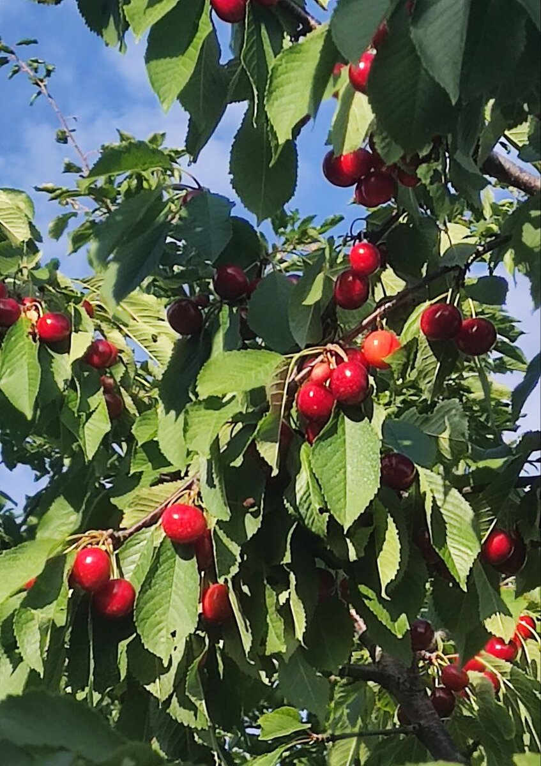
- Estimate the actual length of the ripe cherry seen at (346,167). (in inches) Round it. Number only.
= 1
